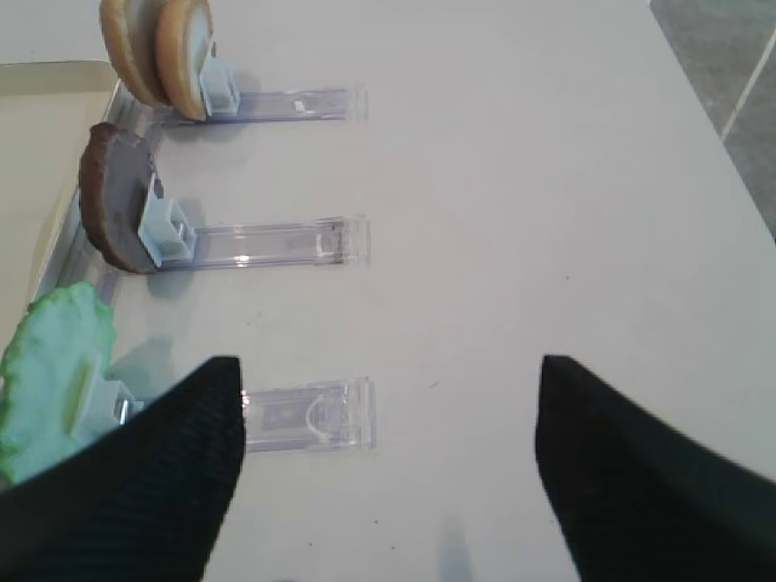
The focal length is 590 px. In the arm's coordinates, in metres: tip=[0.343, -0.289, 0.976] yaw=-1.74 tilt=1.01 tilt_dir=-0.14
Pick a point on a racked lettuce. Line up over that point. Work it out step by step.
Racked lettuce: pixel (55, 377)
Going straight down, the gripper lands at: (405, 576)
Error right in the image ≈ -0.157 m
Error up in the image ≈ 0.071 m
Image right, in the arm's axes = (cos(yaw), sin(yaw)) = (cos(-1.74), sin(-1.74)) = (-0.168, -0.986)
Image up, in the arm's axes = (-sin(yaw), cos(yaw)) = (0.986, -0.168)
Move = error right × image right + error up × image up = -0.157 × (-0.168, -0.986) + 0.071 × (0.986, -0.168) = (0.096, 0.143) m
New position = tip + move = (0.343, -0.289) + (0.096, 0.143) = (0.439, -0.146) m
Distance to move = √(0.096² + 0.143²) = 0.172 m
Lined up before moving (within 0.02 m)? 0.172 ≥ 0.02, so no
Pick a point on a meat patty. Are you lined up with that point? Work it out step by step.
Meat patty: pixel (115, 200)
Going straight down, the gripper lands at: (405, 576)
Error right in the image ≈ -0.162 m
Error up in the image ≈ 0.182 m
Image right, in the arm's axes = (cos(yaw), sin(yaw)) = (cos(-1.74), sin(-1.74)) = (-0.168, -0.986)
Image up, in the arm's axes = (-sin(yaw), cos(yaw)) = (0.986, -0.168)
Move = error right × image right + error up × image up = -0.162 × (-0.168, -0.986) + 0.182 × (0.986, -0.168) = (0.207, 0.129) m
New position = tip + move = (0.343, -0.289) + (0.207, 0.129) = (0.550, -0.160) m
Distance to move = √(0.207² + 0.129²) = 0.244 m
Lined up (within 0.02 m)? 0.244 ≥ 0.02, so no
